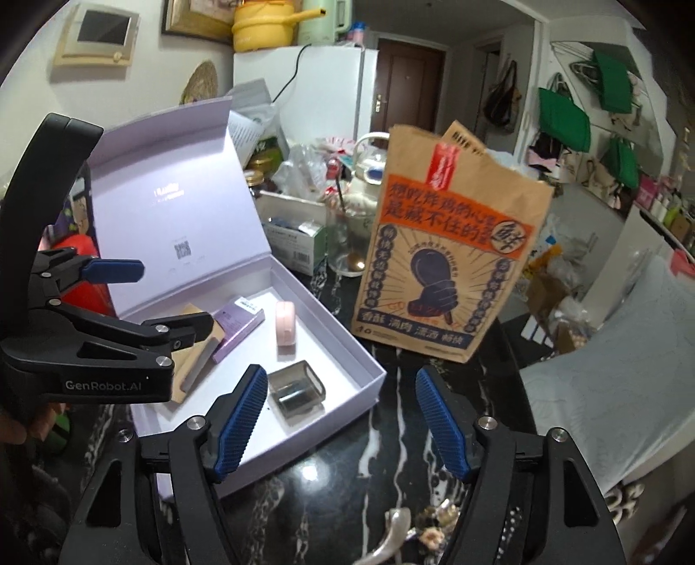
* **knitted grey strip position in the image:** No knitted grey strip in view
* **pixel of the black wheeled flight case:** No black wheeled flight case visible
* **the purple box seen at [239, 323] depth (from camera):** 12 in
